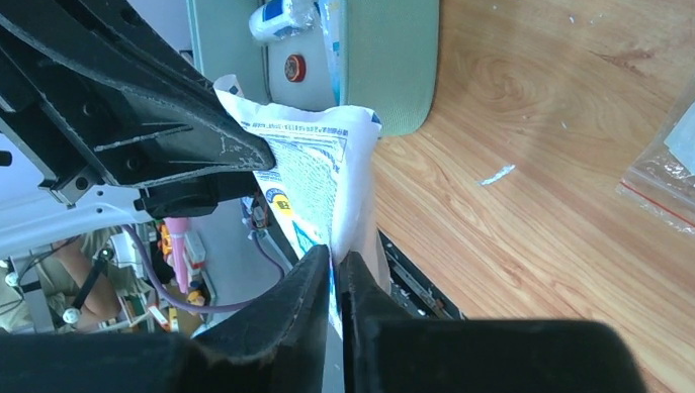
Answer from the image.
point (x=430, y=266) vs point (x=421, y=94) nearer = point (x=421, y=94)
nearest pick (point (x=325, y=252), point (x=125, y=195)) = point (x=325, y=252)
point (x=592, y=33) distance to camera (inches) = 8.5
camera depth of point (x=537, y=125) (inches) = 9.8
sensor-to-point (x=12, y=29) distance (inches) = 5.9
